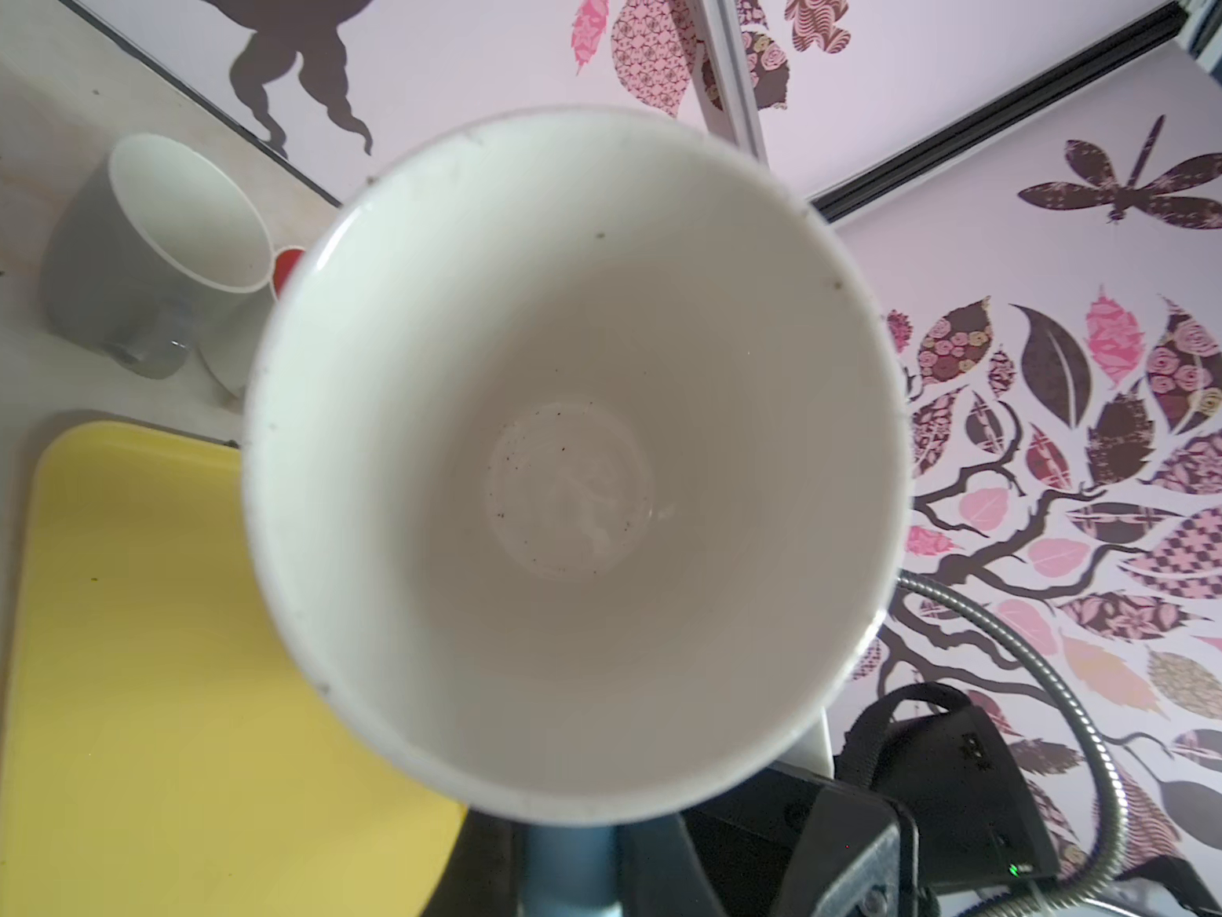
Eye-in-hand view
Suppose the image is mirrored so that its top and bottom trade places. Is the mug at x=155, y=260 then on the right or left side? left
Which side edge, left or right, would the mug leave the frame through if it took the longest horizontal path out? right
